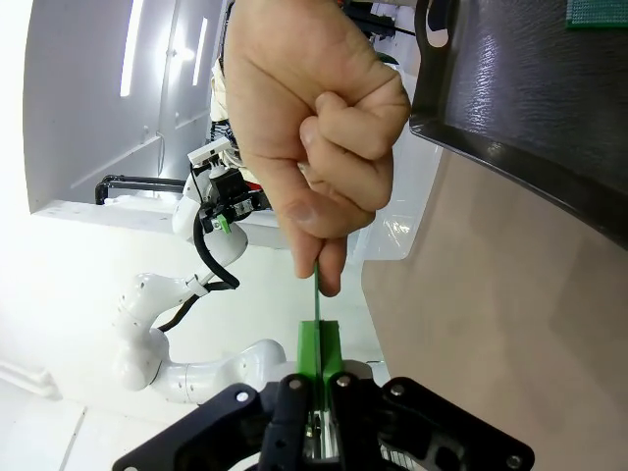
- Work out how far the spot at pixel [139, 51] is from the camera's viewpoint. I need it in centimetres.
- 262.9cm.
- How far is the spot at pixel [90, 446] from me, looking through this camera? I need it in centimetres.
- 213.5cm.
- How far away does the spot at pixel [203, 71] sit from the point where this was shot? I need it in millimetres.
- 4711mm.
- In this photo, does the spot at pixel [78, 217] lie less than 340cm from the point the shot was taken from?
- Yes.
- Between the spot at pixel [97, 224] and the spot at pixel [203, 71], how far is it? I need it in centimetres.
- 392.0cm.
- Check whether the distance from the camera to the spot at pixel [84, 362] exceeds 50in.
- Yes.
